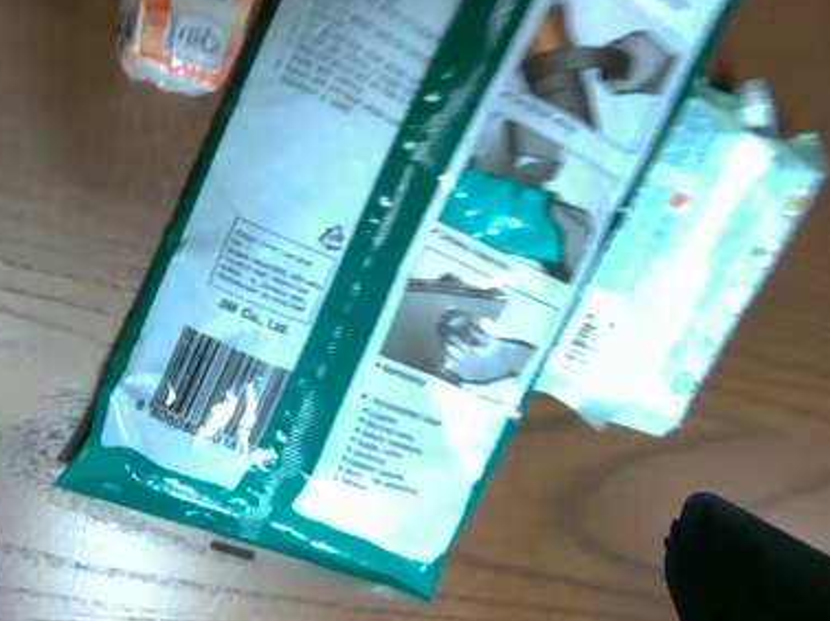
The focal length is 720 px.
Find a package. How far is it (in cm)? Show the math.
Pixel: (490, 18)
Edges: (227, 100), (590, 257)
Size in pixels = sqrt((590 - 227)^2 + (257 - 100)^2) = 395 px
Actual size: about 13.0 cm
Distance = focal length * actual size / size in pixels = 720 * 13.0 / 395 = 23.7 cm
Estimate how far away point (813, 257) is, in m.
0.301
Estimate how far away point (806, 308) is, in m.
0.306
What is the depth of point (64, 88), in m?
0.208
